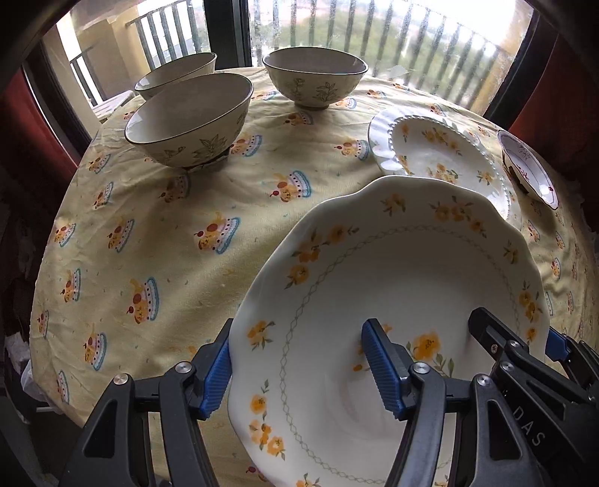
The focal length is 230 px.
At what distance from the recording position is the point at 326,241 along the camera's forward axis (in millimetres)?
115

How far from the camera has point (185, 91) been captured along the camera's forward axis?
17.4 cm

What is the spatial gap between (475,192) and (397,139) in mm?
133

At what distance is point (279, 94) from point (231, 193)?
0.617 feet

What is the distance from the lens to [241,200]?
19.0 centimetres

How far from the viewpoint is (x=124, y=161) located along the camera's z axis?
213 mm

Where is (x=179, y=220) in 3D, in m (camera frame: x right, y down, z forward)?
(-0.109, -0.037, 0.183)

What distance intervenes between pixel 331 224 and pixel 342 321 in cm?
5.2

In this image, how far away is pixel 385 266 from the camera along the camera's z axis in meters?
0.13

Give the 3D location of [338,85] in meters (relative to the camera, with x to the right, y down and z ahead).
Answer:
(0.039, -0.190, 0.191)

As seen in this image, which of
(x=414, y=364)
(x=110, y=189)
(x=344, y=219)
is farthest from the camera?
(x=110, y=189)

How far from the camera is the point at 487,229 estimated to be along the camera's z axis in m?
0.11

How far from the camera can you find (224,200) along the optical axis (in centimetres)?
19.0

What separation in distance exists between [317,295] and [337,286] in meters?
0.01

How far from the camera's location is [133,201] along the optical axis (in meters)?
0.19

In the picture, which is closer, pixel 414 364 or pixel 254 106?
pixel 414 364

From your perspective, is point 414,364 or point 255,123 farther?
point 255,123

